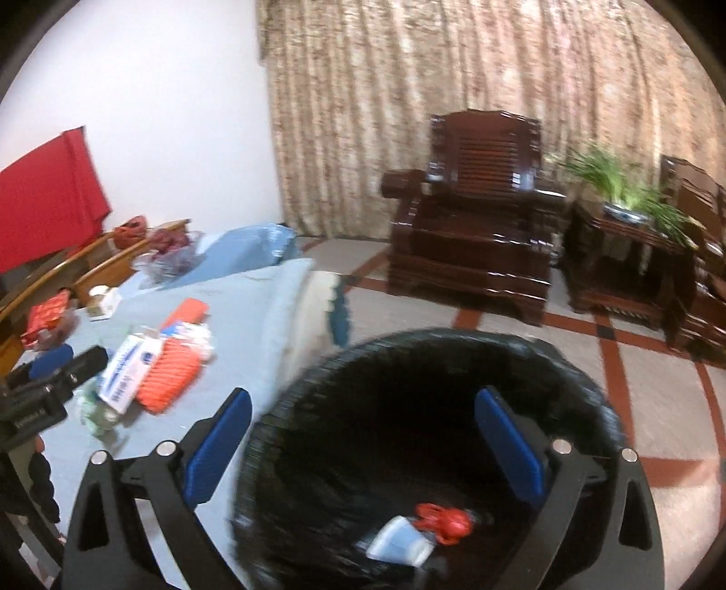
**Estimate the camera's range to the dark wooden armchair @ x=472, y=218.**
137.3 cm

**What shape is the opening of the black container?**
The opening is round.

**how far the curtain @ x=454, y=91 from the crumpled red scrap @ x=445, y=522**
209.2 cm

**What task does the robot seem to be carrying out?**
Clearing items into a bin

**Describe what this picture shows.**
A robot's gripper reaches over a black-lined bin beside a cluttered surface with a pale blue cover, with dark wooden furniture, a potted plant and a patterned curtain behind.

